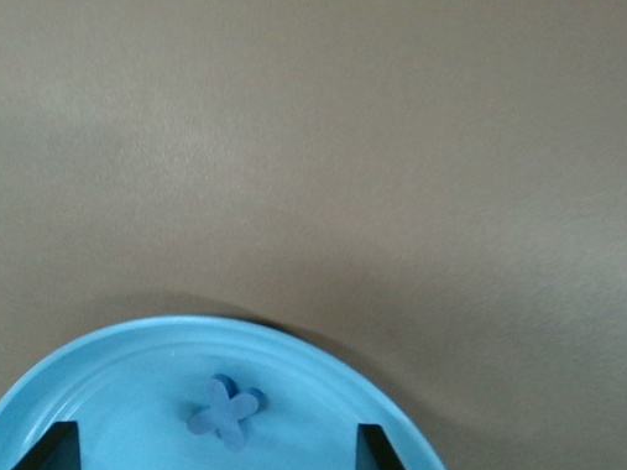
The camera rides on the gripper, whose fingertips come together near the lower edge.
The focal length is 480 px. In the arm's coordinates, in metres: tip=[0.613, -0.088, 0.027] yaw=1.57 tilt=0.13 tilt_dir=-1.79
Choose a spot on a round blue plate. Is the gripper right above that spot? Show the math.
Round blue plate: pixel (158, 353)
Spot straight below the gripper: (228, 426)
Gap right in the picture ≈ -0.027 m
Gap up in the picture ≈ 0.029 m
Picture right, in the arm's axes = (cos(yaw), sin(yaw)) = (cos(1.57), sin(1.57)) = (0.001, 1.000)
Picture up, in the arm's axes = (-sin(yaw), cos(yaw)) = (-1.000, 0.001)
Move = gap right * picture right + gap up * picture up = -0.027 * (0.001, 1.000) + 0.029 * (-1.000, 0.001) = (-0.029, -0.027) m
Goal = tip + move = (0.613, -0.088) + (-0.029, -0.027) = (0.584, -0.115) m
Length of the move = sqrt((-0.029)^2 + (-0.027)^2) = 0.040 m
Lined up (within 0.02 m)? 0.040 >= 0.02, so no
